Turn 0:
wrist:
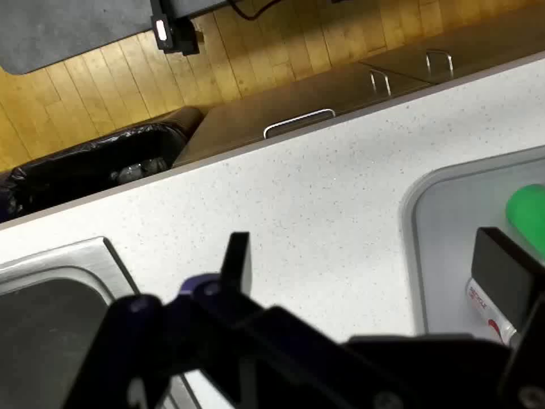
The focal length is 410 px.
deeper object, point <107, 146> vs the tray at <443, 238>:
point <107, 146>
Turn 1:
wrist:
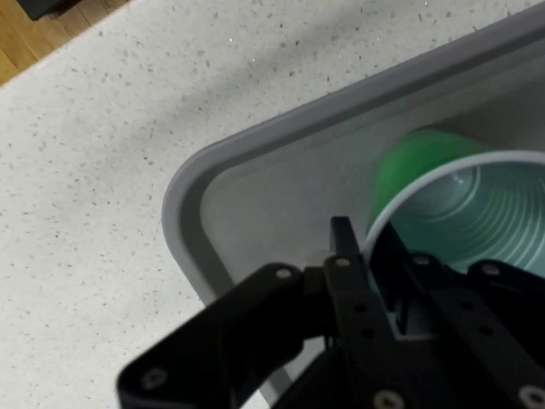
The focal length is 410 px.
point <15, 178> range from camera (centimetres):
26.5
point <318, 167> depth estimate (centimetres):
25.1
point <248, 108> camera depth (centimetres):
24.0
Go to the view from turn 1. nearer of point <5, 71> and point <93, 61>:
point <93, 61>
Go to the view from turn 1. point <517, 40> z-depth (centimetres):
20.9
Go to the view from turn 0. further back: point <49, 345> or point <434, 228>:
point <49, 345>
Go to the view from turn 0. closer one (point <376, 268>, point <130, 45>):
point <376, 268>
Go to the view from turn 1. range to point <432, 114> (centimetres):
23.4
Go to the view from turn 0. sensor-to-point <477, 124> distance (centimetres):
46.3
